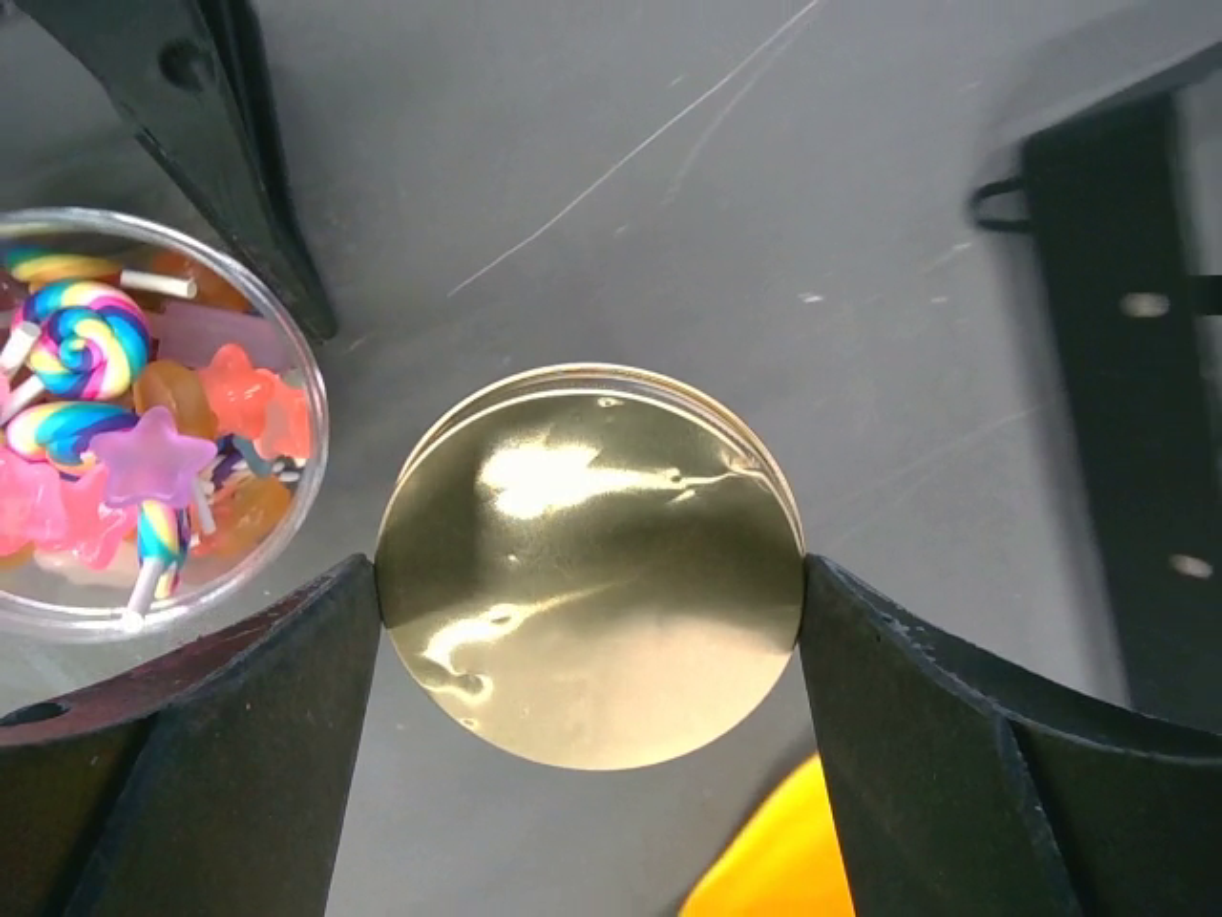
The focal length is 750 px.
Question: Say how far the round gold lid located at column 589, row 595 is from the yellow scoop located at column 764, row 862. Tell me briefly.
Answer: 19.4 cm or so.

